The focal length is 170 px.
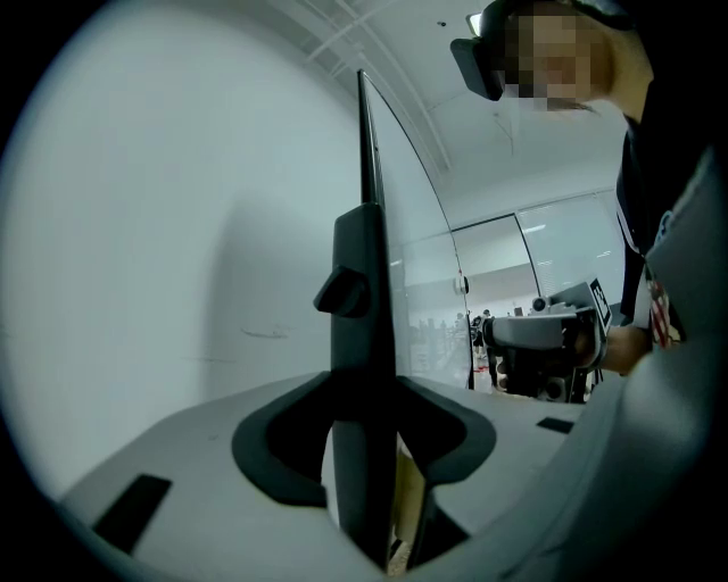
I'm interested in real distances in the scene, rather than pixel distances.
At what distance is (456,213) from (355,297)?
2.36 m

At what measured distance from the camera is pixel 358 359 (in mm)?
93

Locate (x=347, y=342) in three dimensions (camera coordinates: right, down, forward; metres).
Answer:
(-0.010, 0.031, 0.096)

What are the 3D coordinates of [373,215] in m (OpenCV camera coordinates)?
(0.006, -0.047, 0.103)

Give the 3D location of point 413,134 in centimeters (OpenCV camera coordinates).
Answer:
(51.8, -163.0, 140.6)

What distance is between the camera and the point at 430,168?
1.86m

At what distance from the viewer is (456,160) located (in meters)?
1.85

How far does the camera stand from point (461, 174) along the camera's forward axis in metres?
1.84

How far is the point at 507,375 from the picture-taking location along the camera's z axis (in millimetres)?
138

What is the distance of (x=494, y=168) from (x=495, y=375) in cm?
262.7

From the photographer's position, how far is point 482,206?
67.41 inches

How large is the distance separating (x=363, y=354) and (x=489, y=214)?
234.7 cm

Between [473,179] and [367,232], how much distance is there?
2.58 metres

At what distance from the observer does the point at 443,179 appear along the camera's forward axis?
198.6 cm

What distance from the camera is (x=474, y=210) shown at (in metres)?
1.77

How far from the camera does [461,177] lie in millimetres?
1850
